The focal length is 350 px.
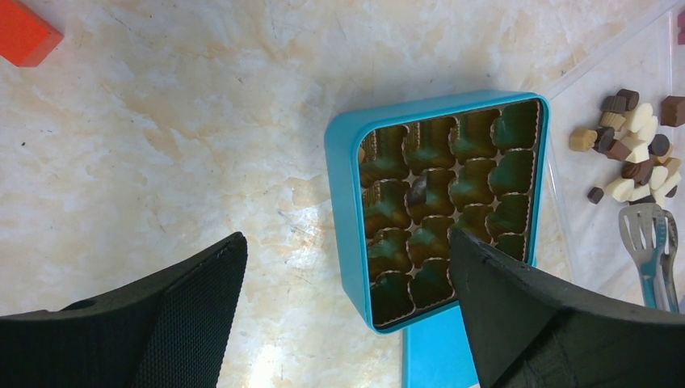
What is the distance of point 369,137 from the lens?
9.95 inches

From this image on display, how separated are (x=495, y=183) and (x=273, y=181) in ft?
0.630

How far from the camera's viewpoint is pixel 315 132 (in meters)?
0.280

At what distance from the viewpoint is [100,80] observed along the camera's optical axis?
0.709 feet

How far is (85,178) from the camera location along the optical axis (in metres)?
0.230

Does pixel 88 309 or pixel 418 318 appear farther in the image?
pixel 418 318

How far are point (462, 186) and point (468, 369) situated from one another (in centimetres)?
27.8

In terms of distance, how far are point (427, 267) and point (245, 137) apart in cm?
19.1

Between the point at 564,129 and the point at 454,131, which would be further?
the point at 564,129

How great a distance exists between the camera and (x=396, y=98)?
29.8cm

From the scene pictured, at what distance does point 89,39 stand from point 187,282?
0.199 m

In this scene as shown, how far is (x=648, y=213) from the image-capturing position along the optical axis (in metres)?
0.401

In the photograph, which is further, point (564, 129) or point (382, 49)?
point (564, 129)

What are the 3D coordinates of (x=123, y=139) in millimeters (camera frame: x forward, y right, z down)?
(231, -150, -36)

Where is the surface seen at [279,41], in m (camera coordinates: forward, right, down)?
(0.249, -0.049, -0.109)

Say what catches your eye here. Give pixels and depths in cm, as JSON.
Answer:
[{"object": "bench", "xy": [161, 145], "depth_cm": 24.1}, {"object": "teal box", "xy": [344, 202], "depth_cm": 27.2}]

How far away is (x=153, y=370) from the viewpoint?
3.07 inches

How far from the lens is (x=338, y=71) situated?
27.1 centimetres
